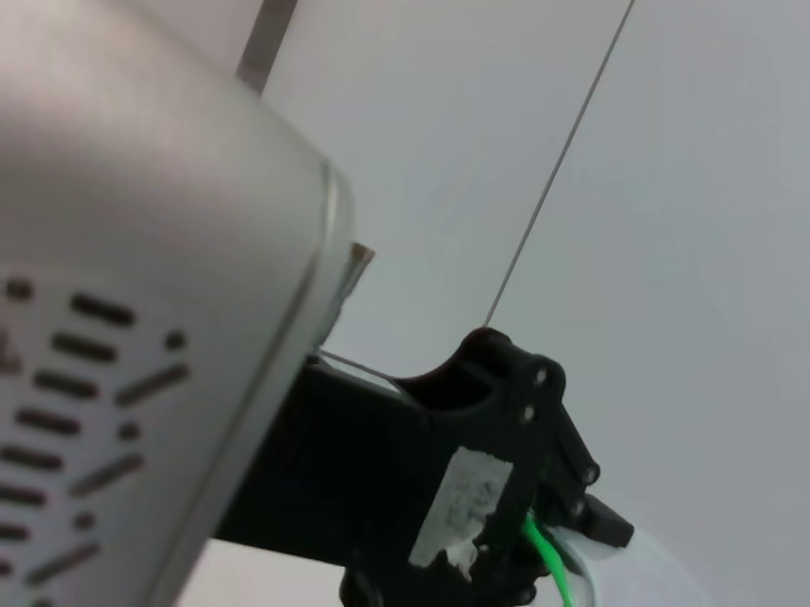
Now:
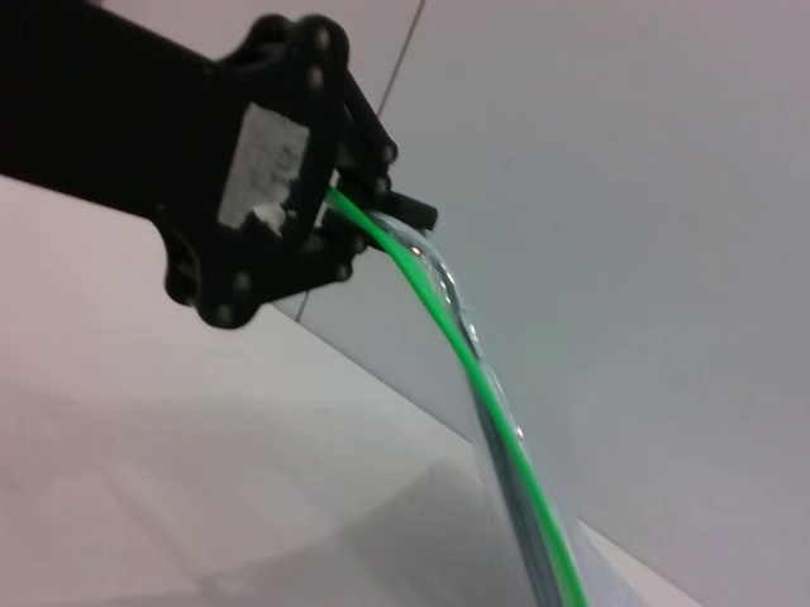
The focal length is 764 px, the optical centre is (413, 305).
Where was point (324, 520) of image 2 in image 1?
out of view
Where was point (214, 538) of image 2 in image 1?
out of view
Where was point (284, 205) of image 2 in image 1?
[476, 541]
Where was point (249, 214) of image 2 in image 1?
[441, 553]
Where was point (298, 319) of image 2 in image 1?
hidden
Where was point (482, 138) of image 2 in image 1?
[612, 335]
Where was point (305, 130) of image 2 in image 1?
[509, 466]
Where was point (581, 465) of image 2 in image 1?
out of view
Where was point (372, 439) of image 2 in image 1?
out of view
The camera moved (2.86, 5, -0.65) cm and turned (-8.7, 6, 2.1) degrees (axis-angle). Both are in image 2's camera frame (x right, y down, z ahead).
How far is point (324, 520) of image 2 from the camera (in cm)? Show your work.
Match in image 1: out of view, so can't triangulate
Depth ~ 35.9 cm
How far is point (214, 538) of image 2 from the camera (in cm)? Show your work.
Match in image 1: out of view, so can't triangulate
Depth ~ 30.4 cm
